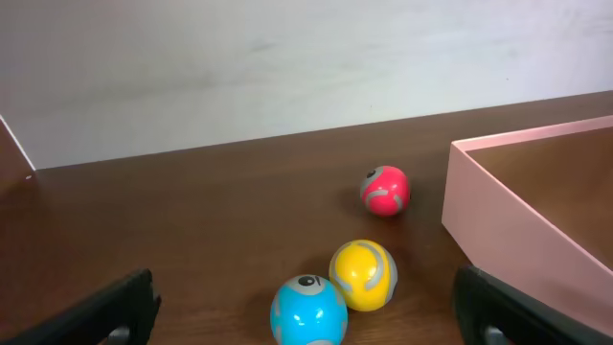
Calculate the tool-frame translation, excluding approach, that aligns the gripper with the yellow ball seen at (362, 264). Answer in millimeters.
The sideways and vertical offset from the gripper's axis to the yellow ball seen at (362, 264) is 44 mm right and 104 mm down.
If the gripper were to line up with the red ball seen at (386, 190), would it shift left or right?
Right, that's it.
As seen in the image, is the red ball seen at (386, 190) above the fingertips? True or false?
True.
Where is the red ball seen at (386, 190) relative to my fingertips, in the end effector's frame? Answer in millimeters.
In the end effector's frame, the offset from the fingertips to the red ball seen at (386, 190) is 88 mm right, 98 mm down and 234 mm forward.
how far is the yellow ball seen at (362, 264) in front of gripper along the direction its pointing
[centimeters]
Roughly 12.1 cm.
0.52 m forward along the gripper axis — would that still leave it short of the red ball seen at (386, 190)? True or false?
False
